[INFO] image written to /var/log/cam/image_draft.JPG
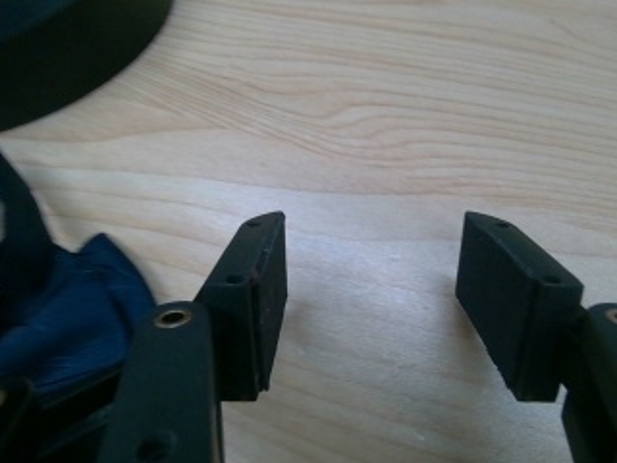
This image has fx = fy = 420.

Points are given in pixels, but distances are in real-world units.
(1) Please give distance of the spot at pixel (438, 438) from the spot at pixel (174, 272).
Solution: 8.3 centimetres.
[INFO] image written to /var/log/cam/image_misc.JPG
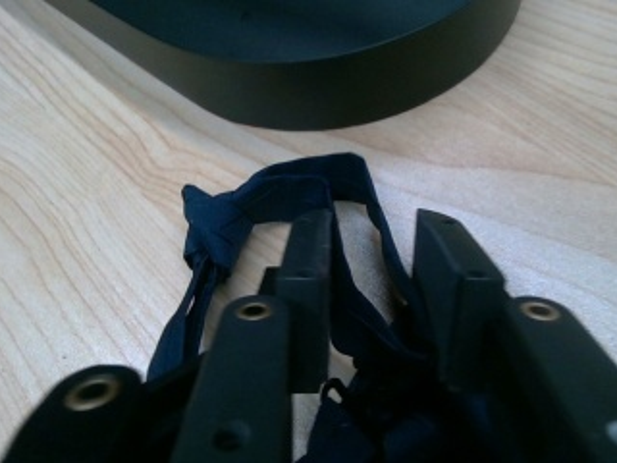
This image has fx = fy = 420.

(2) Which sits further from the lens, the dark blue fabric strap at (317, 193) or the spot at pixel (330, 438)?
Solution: The dark blue fabric strap at (317, 193).
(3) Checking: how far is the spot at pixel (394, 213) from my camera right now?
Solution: 12.1 centimetres.
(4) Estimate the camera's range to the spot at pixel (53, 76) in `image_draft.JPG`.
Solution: 15.5 centimetres.
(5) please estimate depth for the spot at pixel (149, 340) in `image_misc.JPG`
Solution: 11.9 centimetres.
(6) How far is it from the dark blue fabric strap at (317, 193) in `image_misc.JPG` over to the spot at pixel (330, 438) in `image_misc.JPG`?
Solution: 5.7 centimetres.
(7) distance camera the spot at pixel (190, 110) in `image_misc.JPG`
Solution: 15.7 centimetres.
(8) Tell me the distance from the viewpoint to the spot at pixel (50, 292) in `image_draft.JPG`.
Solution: 11.7 centimetres.
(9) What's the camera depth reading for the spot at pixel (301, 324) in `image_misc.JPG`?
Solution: 7.2 centimetres.
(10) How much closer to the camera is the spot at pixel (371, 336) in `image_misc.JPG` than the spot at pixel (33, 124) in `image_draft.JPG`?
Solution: 7.8 centimetres.
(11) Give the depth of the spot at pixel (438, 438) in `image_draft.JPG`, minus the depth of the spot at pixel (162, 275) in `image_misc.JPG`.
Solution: -3.3 centimetres.
